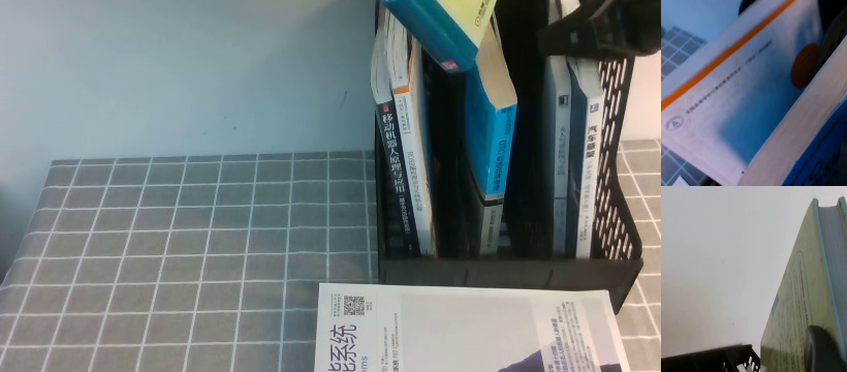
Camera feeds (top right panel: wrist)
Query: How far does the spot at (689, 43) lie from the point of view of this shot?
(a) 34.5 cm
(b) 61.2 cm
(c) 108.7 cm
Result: b
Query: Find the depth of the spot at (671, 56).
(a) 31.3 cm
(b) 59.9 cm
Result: b
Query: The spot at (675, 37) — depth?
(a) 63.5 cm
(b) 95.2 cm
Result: a
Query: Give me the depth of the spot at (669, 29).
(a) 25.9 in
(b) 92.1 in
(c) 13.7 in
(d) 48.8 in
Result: a
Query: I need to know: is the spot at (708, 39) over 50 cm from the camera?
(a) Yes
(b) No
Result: a
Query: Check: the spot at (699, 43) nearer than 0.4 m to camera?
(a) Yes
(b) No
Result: b
